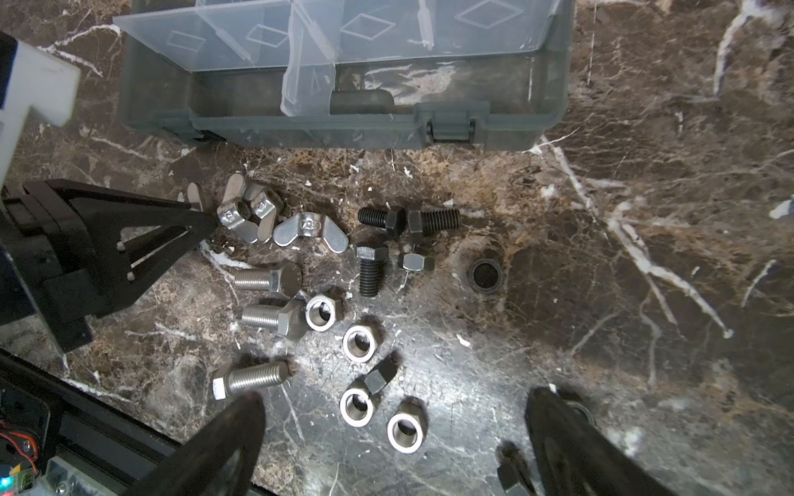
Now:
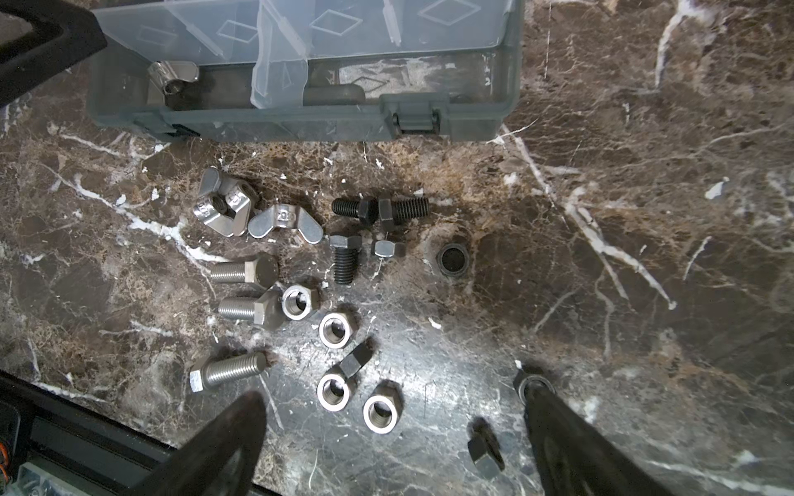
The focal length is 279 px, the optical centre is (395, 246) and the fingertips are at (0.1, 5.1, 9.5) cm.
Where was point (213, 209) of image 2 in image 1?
[237, 215]
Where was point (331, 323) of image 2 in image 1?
[354, 335]
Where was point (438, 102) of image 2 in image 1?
[476, 112]
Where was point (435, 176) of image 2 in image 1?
[466, 186]
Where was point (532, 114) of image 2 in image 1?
[573, 123]
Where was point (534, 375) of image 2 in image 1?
[572, 402]
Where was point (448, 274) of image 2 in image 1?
[480, 290]
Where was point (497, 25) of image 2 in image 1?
[539, 29]
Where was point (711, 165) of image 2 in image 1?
[777, 181]
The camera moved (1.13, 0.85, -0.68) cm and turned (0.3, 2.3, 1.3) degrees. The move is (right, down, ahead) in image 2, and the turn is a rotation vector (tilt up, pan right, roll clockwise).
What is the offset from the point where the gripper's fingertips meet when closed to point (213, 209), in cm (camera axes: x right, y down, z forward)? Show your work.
In image 1: (237, 215)
Lens distortion: small, but non-square pixels can throw off triangulation
Estimated depth ~ 21.9 cm
Right of the camera ~ -14.3 cm
Down from the camera ~ -2.7 cm
From the fingertips = (right, down, depth) - fingertips = (-14.3, -2.7, 21.9) - (0.1, 5.1, 9.5) = (-14.4, -7.8, 12.4) cm
Would closing now pinch that exact spot? no
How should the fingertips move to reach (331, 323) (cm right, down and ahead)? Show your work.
In image 1: (354, 335)
Lens distortion: small
Without the rotation = (354, 335) rotated by (-0.3, -2.3, -1.3) degrees = (344, 338)
Parallax in y = 338 - 323 = 15 px
Pixels from centre = 338 - 246 = 92 px
Depth = (focal length * move down - pixels from centre * move ahead) / parallax = (279 * 0.85 - 92 * (-0.68)) / 15 = (237.15 - (-62.56)) / 15 = 299.71 / 15 = 20.0 cm
Right of the camera ~ -4.6 cm
Down from the camera ~ 5.1 cm
From the fingertips = (right, down, depth) - fingertips = (-4.6, 5.1, 20.0) - (0.1, 5.1, 9.5) = (-4.7, 0.0, 10.5) cm
Would closing now pinch that exact spot? no
